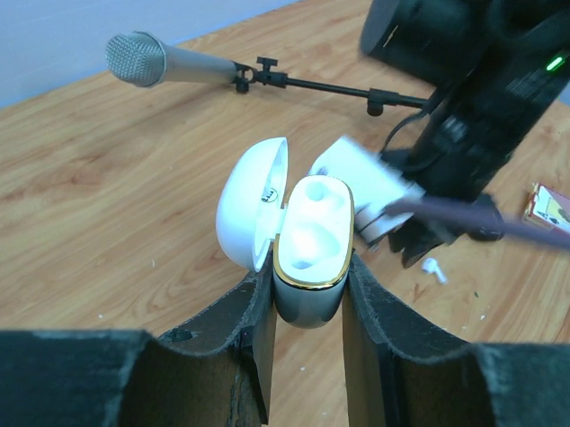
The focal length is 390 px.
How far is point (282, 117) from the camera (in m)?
0.54
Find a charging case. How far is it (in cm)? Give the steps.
Location: (307, 228)
Edges: (226, 184), (346, 275)
Size in the image = √((346 − 226)² + (275 − 184)²) = 151 px
Real size ≈ 4.2 cm
Distance = focal length × real size ÷ size in the image = 390 × 4.2 ÷ 151 = 10.8 cm
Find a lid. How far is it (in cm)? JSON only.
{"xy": [248, 213], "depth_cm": 10.2}
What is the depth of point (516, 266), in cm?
44.6
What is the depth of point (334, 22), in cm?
71.2
